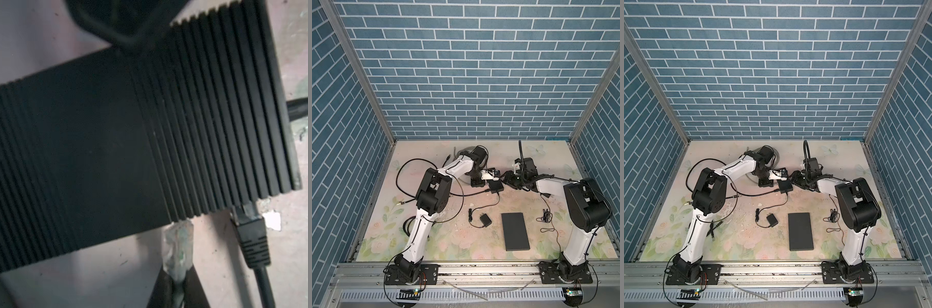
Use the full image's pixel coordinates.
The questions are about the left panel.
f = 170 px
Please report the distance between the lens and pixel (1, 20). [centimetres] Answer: That's 10.4 centimetres.
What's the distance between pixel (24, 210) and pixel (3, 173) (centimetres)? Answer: 1.7 centimetres
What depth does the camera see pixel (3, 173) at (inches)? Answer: The camera is 3.2 inches from pixel (3, 173).
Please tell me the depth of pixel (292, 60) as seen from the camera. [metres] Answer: Depth: 0.082 metres.
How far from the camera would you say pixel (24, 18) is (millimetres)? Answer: 102 millimetres, roughly.
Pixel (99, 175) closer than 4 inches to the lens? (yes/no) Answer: yes
